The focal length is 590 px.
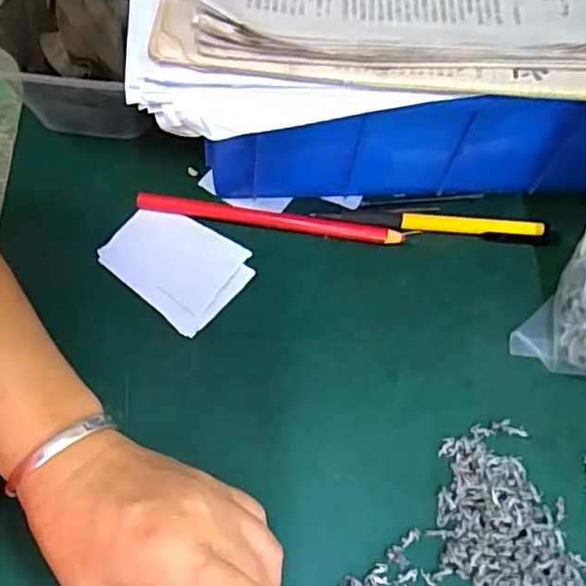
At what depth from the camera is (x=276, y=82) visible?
0.289m

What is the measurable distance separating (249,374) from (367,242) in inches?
4.24

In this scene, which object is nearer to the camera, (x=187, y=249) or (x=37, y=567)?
(x=37, y=567)

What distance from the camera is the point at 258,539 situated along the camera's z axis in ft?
0.788

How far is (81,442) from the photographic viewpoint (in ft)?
0.772

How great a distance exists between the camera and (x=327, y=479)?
297mm

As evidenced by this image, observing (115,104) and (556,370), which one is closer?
(556,370)

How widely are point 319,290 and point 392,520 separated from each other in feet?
0.429

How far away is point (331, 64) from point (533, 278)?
171 mm

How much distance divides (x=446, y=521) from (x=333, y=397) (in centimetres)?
8.1

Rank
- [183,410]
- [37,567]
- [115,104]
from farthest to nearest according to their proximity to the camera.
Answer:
[115,104]
[183,410]
[37,567]

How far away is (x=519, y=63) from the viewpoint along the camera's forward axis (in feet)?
0.968

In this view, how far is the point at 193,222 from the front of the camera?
36.0 centimetres

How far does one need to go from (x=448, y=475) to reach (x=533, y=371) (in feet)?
0.256

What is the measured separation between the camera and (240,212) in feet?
1.181

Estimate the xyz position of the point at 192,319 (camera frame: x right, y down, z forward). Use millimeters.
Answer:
(-58, 16, 330)

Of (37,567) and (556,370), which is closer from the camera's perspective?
(37,567)

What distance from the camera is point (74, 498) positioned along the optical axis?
0.712 ft

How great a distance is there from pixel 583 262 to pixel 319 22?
0.173m

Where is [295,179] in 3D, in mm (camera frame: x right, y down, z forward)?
(-2, -65, 369)

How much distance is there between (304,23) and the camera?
0.975 feet

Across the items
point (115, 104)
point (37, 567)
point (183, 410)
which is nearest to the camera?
point (37, 567)

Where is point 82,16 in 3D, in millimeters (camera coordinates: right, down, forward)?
(-116, -147, 329)
